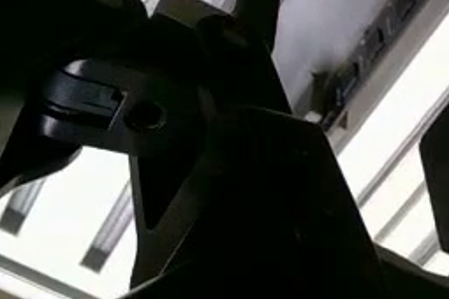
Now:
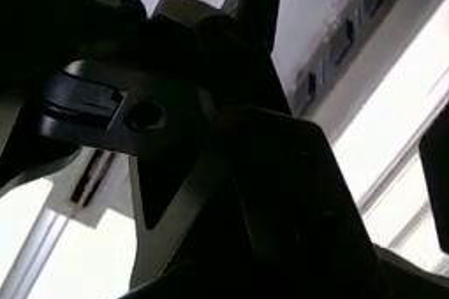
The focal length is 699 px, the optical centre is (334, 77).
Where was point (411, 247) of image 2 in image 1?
hidden
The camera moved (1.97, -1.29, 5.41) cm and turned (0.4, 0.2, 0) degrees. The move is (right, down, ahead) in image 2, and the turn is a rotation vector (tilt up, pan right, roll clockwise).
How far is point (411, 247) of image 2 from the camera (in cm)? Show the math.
In image 1: hidden, so can't triangulate
Depth ~ 22.0 cm
